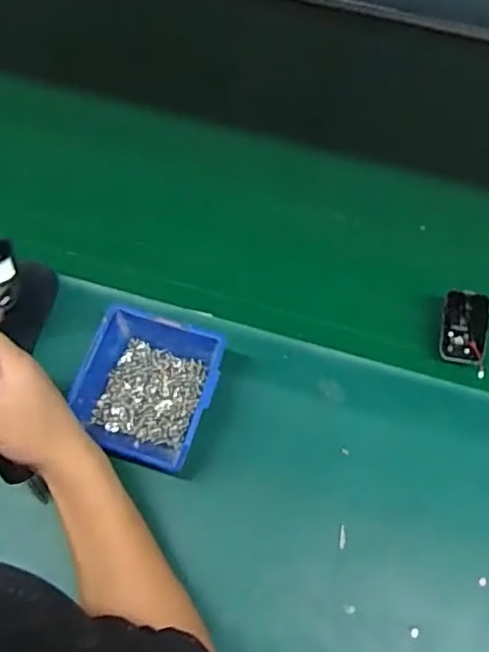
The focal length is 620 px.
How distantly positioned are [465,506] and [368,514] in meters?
0.087

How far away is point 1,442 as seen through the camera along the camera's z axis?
44.2 cm

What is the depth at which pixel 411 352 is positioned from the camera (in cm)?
61.3

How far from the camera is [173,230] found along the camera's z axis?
0.685 m

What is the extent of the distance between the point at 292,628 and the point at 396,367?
25.6 centimetres

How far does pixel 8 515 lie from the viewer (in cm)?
52.7

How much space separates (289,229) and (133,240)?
0.568 ft

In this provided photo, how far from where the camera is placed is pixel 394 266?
26.15 inches

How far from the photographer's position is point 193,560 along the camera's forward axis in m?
0.533

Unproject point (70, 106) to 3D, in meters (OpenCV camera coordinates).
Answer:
(-0.215, -0.271, 0.765)

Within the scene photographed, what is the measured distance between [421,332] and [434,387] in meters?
0.062

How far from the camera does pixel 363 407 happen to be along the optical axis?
0.589 meters

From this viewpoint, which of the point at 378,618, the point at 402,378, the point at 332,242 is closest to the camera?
the point at 378,618

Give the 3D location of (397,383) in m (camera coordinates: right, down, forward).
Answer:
(0.148, 0.056, 0.598)

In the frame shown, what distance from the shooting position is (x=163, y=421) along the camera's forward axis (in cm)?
56.9

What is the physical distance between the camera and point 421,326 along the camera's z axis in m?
0.629

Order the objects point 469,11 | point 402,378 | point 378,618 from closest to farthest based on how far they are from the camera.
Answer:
point 378,618
point 402,378
point 469,11

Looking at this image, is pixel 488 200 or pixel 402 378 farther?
pixel 488 200

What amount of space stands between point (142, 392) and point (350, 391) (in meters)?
0.199

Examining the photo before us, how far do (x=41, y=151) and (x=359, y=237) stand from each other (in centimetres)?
38.6

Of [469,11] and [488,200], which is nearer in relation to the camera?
[488,200]

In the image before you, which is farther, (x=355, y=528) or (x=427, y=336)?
(x=427, y=336)

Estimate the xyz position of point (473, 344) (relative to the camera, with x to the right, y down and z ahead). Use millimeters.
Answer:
(225, 18, 603)
